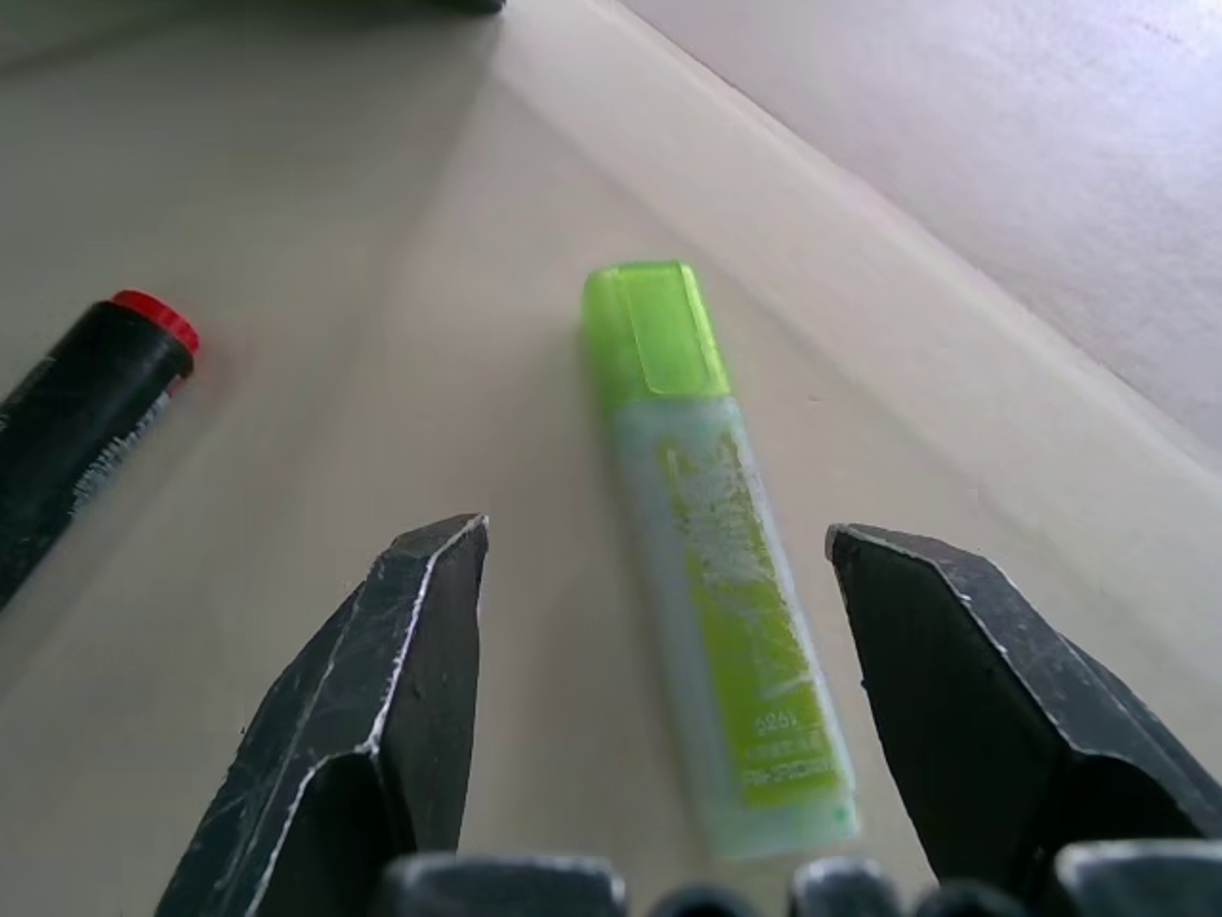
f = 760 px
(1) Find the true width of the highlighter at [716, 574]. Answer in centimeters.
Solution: Roughly 2.3 centimeters.
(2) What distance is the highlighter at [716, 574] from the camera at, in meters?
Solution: Somewhere near 0.123 meters.
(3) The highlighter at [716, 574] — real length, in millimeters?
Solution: I'd say 105 millimeters.
